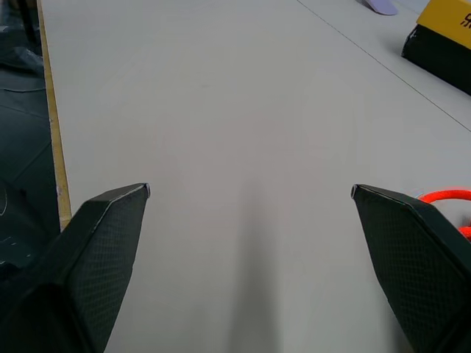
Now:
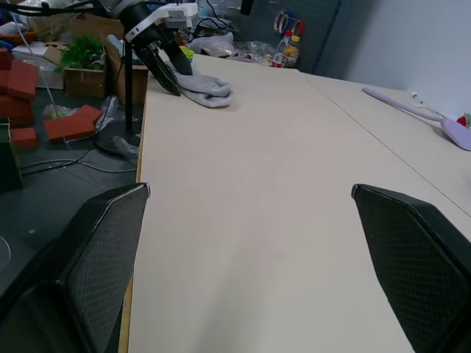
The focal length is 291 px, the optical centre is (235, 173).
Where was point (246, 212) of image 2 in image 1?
[171, 57]
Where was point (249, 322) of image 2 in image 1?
[182, 129]
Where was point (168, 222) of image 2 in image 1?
[90, 64]
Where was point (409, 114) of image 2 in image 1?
out of view
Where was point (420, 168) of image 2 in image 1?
[338, 27]
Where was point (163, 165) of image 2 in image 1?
[74, 20]
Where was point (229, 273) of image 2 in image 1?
[160, 99]
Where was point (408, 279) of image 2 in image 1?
on the gripper
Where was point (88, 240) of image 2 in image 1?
on the gripper
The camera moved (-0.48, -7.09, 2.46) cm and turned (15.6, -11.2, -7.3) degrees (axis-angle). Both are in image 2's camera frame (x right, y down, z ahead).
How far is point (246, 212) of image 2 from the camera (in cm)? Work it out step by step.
In image 1: (171, 57)
Lens distortion: small
Corrected for the turn = (171, 57) rotated by (-15.6, 11.2, 7.3) degrees = (240, 140)
Shift in y = 140 - 212 = -72 px
Pixels from centre = 140 - 173 = -33 px
Depth = (focal length * move down - pixels from centre * move ahead) / shift = (291 * (-7.09) - (-33) * 2.46) / (-72) = (-2063.19 - (-81.18)) / (-72) = -1982.01 / (-72) = 27.5 cm
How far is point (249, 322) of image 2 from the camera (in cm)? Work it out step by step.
In image 1: (182, 129)
Lens distortion: small
Corrected for the turn = (182, 129) rotated by (-15.6, 11.2, 7.3) degrees = (241, 206)
Shift in y = 206 - 322 = -116 px
Pixels from centre = 206 - 173 = 33 px
Depth = (focal length * move down - pixels from centre * move ahead) / shift = (291 * (-7.09) - 33 * 2.46) / (-116) = (-2063.19 - 81.18) / (-116) = -2144.37 / (-116) = 18.5 cm
